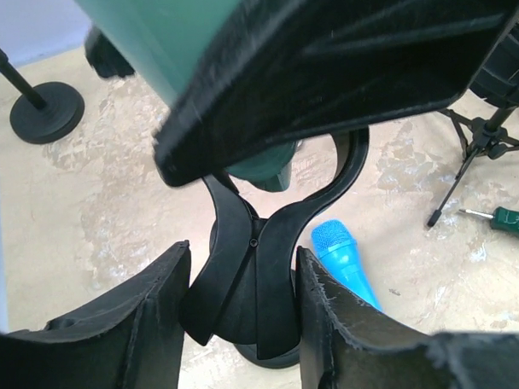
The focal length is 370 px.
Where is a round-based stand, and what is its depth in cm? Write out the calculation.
Pixel: (41, 125)
Endpoints: (17, 134), (78, 91)
Span in pixels = sqrt((78 - 17)^2 + (134 - 91)^2) = 75 px
True span ≈ 10.7 cm
Distance from the camera = focal length * true span / span in pixels = 370 * 10.7 / 75 = 52.8 cm
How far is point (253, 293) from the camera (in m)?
0.120
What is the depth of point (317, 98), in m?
0.088
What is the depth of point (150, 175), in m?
0.505
